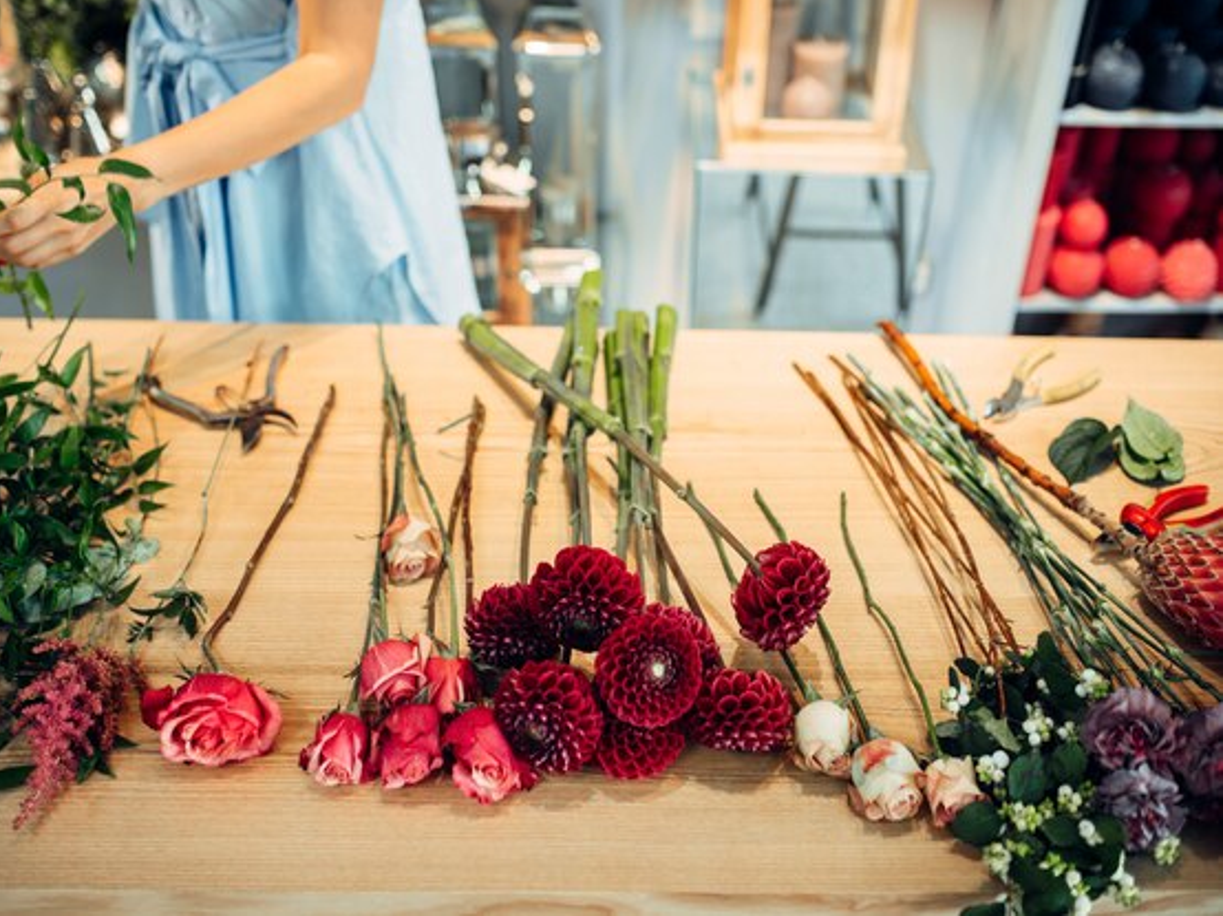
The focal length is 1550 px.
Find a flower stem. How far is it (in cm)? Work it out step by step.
Pixel: (268, 533)
Opposite edges: (206, 661), (334, 385)
Size in the image = √((334 - 206)² + (661 - 385)²) = 304 px
Physical size ≈ 25.0 cm
Distance from the camera = focal length × physical size / size in the image = 1550 × 25.0 / 304 = 127.5 cm
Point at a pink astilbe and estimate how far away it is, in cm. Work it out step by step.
Pixel: (69, 716)
Opposite edges: (16, 828), (100, 647)
Size in the image = √((100 - 16)² + (828 - 647)²) = 200 px
Physical size ≈ 13.0 cm
Distance from the camera = focal length × physical size / size in the image = 1550 × 13.0 / 200 = 100.8 cm
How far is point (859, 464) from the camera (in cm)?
131.7
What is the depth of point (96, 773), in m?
1.03
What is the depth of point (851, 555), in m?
1.19
